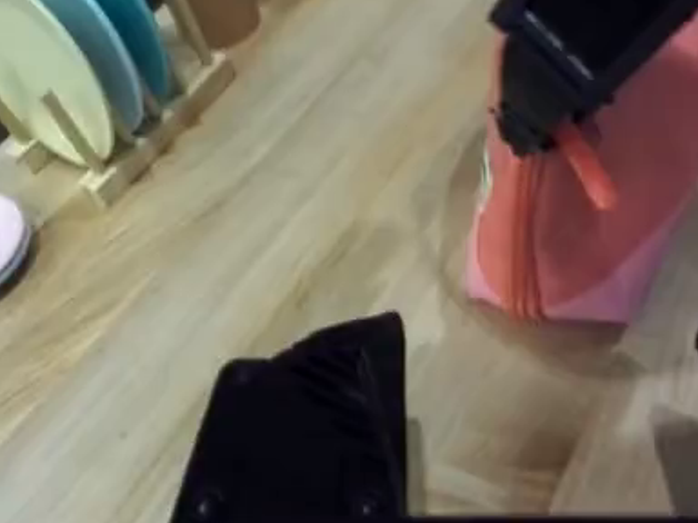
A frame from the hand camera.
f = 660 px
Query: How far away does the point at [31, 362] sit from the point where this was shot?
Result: roughly 13.5 inches
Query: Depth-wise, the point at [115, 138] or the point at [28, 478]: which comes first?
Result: the point at [28, 478]
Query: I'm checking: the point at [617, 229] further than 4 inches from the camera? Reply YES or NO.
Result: YES
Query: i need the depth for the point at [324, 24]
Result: roughly 18.6 inches
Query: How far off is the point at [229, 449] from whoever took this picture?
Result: roughly 6.0 inches
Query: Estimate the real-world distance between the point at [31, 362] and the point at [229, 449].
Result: roughly 9.1 inches
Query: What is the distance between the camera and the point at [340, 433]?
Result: roughly 6.2 inches
